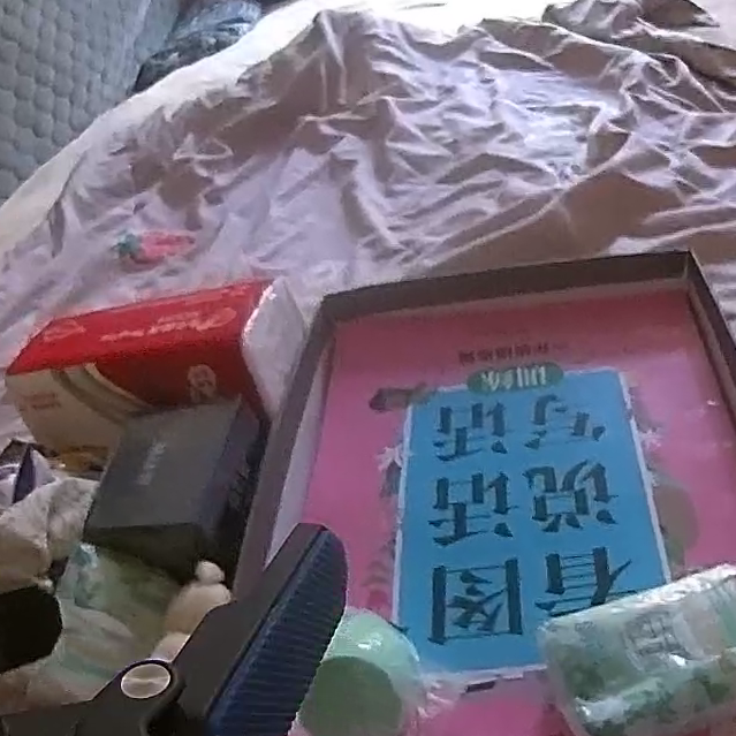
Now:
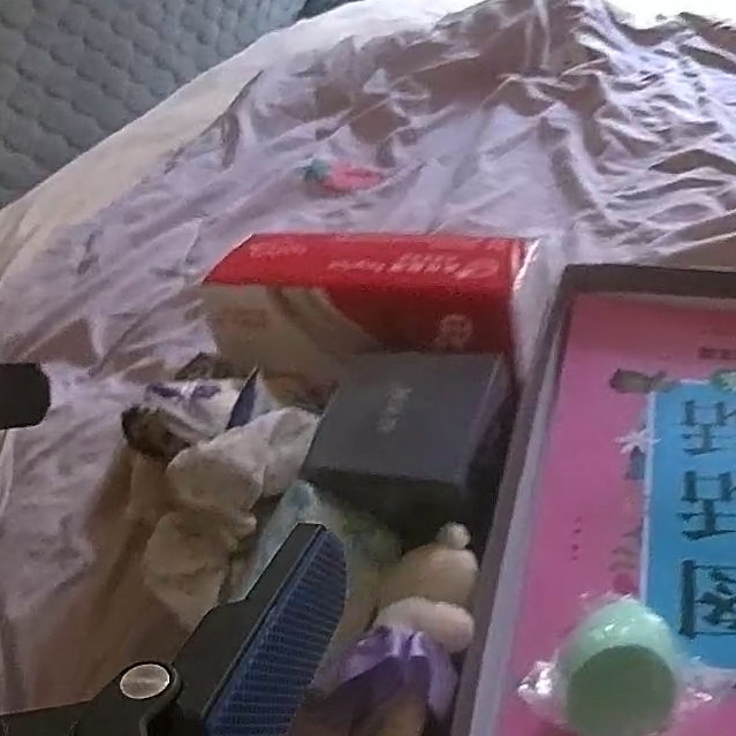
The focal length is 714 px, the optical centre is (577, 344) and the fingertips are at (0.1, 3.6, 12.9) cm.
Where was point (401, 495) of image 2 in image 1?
[177, 541]
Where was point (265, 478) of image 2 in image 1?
[49, 544]
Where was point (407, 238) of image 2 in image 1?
[165, 301]
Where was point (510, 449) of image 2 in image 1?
[259, 484]
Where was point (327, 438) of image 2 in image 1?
[103, 499]
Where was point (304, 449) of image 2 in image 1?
[84, 513]
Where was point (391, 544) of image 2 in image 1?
[167, 587]
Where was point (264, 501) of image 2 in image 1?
[55, 564]
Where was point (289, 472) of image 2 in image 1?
[73, 536]
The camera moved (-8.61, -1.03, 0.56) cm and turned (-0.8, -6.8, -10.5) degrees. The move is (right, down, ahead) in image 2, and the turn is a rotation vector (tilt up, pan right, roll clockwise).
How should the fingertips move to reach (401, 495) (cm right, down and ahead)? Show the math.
Same point in image 1: (177, 541)
Lens distortion: too large to triangulate
Depth by eye ≈ 26.9 cm
Right of the camera ≈ -6.9 cm
Down from the camera ≈ 5.9 cm
Offset = (right, down, depth) - fingertips = (-6.9, 5.9, 26.9) - (0.1, 3.6, 12.9) = (-7.0, 2.3, 14.0) cm
Between the fingers? no
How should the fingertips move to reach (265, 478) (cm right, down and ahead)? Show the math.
Same point in image 1: (49, 544)
Lens distortion: too large to triangulate
Depth by eye ≈ 26.2 cm
Right of the camera ≈ -12.5 cm
Down from the camera ≈ 5.3 cm
Offset = (right, down, depth) - fingertips = (-12.5, 5.3, 26.2) - (0.1, 3.6, 12.9) = (-12.6, 1.7, 13.3) cm
Between the fingers? no
